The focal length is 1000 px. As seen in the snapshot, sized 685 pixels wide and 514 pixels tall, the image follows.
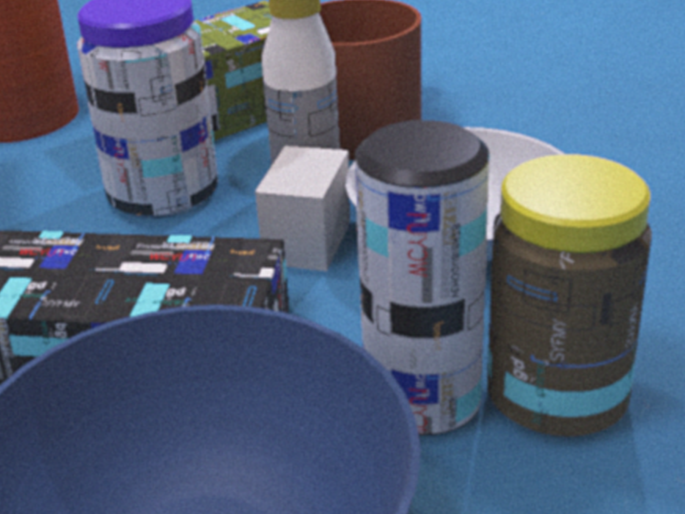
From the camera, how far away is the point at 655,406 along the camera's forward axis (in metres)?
0.470

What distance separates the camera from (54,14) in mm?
714

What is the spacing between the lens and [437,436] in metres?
0.457

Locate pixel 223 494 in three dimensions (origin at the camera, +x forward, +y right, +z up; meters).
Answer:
(0.425, -0.050, -0.100)

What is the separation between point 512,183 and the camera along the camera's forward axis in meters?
0.419

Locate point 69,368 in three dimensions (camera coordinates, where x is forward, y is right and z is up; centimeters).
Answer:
(41.6, -11.5, -4.7)

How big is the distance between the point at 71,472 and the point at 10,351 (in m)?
0.095

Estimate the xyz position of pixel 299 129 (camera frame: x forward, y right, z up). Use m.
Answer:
(0.600, -0.026, 0.076)

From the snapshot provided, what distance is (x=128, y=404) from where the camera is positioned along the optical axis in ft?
1.414

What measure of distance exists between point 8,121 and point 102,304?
306mm

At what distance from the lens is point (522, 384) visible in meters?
0.441

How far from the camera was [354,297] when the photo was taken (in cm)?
54.8

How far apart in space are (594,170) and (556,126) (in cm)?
29.3

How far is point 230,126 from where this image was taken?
2.355 ft

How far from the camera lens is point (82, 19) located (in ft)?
1.863

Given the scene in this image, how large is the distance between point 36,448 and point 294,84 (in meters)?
0.273

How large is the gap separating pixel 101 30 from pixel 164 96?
5.2 centimetres
